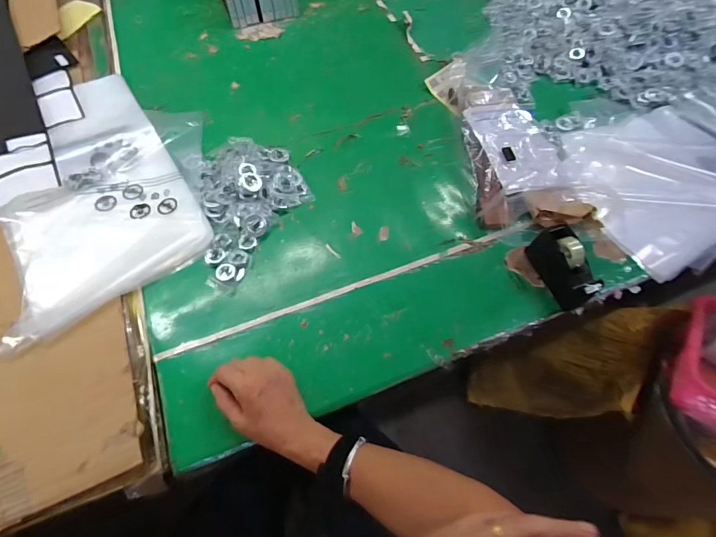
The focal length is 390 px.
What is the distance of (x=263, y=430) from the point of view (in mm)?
451

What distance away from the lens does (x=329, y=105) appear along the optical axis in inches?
30.36

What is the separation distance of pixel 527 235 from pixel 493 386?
0.548 metres

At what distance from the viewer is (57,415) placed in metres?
0.481

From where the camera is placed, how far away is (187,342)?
21.59 inches

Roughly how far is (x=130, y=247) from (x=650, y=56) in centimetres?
103.7

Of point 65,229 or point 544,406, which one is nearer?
point 65,229

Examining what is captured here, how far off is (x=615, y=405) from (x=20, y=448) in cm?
89.1

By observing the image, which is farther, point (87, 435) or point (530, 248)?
point (530, 248)

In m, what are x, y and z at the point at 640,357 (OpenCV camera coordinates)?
(0.515, 0.162, 0.713)

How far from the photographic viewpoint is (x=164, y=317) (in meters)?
0.558

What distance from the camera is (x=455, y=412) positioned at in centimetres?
107.7

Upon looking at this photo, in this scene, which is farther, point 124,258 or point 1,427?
point 124,258

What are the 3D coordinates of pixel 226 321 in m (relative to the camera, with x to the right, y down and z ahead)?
(-0.189, 0.076, 0.561)

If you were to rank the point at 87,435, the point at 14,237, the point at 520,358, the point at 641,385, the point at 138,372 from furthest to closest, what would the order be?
the point at 520,358 → the point at 641,385 → the point at 14,237 → the point at 138,372 → the point at 87,435

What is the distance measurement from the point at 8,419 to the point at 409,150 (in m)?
0.702

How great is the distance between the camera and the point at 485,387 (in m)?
1.039

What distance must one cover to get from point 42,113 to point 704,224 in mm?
1097

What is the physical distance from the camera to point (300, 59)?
0.840m

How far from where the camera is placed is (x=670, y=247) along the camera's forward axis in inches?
24.02

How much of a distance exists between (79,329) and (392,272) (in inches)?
17.65

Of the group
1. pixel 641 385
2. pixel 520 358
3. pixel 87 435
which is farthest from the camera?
pixel 520 358

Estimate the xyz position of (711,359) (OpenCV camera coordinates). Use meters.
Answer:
(0.603, 0.156, 0.667)
